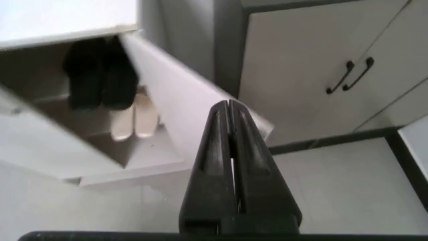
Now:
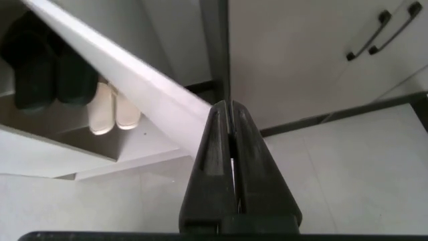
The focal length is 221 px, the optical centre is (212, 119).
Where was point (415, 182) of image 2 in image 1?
[390, 208]
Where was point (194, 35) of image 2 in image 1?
[205, 64]
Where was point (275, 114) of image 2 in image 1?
[269, 134]
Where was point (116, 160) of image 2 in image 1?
[124, 167]
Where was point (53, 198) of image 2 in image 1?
[56, 202]
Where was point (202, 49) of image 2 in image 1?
[210, 76]
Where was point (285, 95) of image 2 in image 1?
[279, 118]
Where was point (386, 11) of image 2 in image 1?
[350, 61]
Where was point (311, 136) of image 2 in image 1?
[300, 160]
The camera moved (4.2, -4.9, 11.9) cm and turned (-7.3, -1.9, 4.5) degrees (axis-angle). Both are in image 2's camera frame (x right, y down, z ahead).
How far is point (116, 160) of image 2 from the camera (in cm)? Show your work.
In image 1: (124, 167)
Lens distortion: small
With the camera's turn undone = (124, 167) rotated by (7.3, 1.9, -4.5) degrees = (137, 144)
Parallax in x = 137 - 116 = 21 px
Pixels from centre = 137 - 212 = -75 px
Depth = (focal length * move right - pixels from centre * move ahead) / parallax = (221 * 4.2 - (-75) * 11.9) / 21 = (928.2 - (-892.5)) / 21 = 1820.7 / 21 = 86.7 cm
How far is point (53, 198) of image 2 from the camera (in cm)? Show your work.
In image 1: (56, 202)
Lens distortion: small
With the camera's turn undone = (56, 202) rotated by (7.3, 1.9, -4.5) degrees = (78, 181)
Parallax in x = 78 - 53 = 25 px
Pixels from centre = 78 - 212 = -134 px
Depth = (focal length * move right - pixels from centre * move ahead) / parallax = (221 * 4.2 - (-134) * 11.9) / 25 = (928.2 - (-1594.6)) / 25 = 2522.8 / 25 = 100.9 cm
